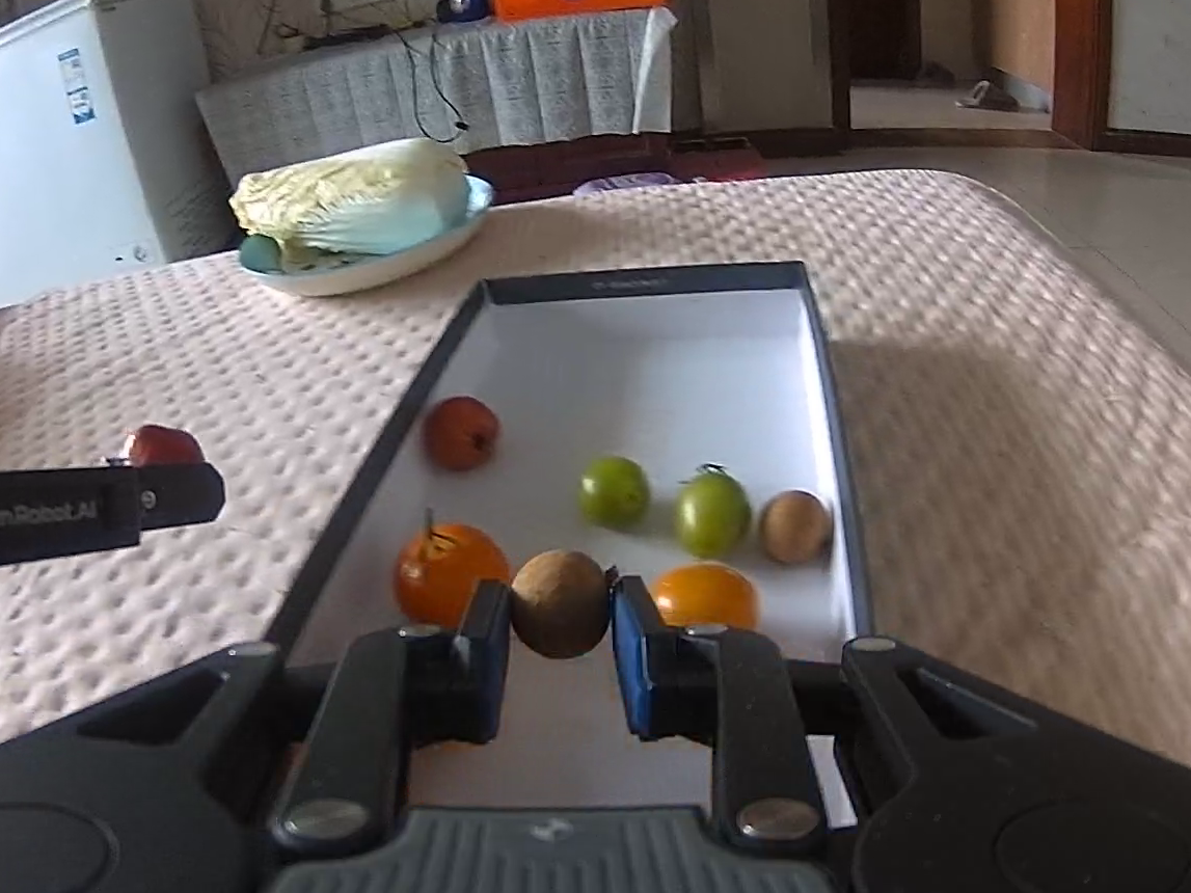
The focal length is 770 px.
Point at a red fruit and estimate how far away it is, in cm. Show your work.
Pixel: (462, 433)
Edges: (422, 434), (501, 434)
Size in the image = 501 − 422 = 79 px
True size ≈ 3.4 cm
Depth = focal length × true size ÷ size in the image = 770 × 3.4 ÷ 79 = 33.1 cm
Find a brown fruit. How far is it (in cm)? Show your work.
Pixel: (561, 602)
Edges: (560, 550), (560, 658)
Size in the image = 658 − 550 = 108 px
True size ≈ 1.8 cm
Depth = focal length × true size ÷ size in the image = 770 × 1.8 ÷ 108 = 12.8 cm
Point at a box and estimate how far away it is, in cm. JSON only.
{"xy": [741, 385], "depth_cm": 35.3}
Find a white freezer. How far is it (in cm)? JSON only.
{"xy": [55, 135], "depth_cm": 155.9}
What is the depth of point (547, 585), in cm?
12.5
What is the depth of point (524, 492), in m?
0.313
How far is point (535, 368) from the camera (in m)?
0.389
